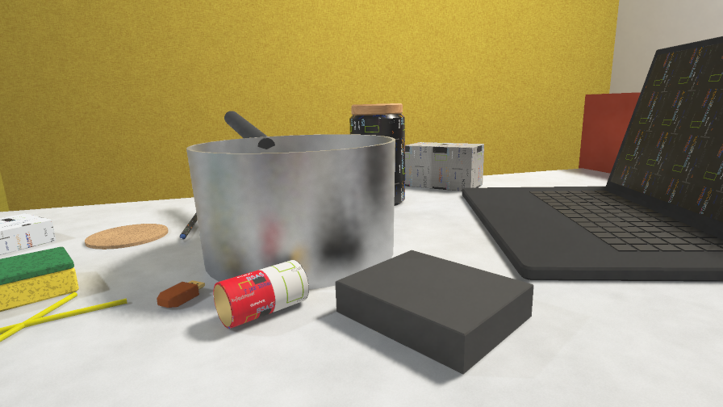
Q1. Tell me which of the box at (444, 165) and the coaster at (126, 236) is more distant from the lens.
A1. The box

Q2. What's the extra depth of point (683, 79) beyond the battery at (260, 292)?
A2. Around 247 mm

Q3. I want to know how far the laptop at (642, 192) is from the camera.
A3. Around 566 mm

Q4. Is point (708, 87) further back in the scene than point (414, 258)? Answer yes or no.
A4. Yes

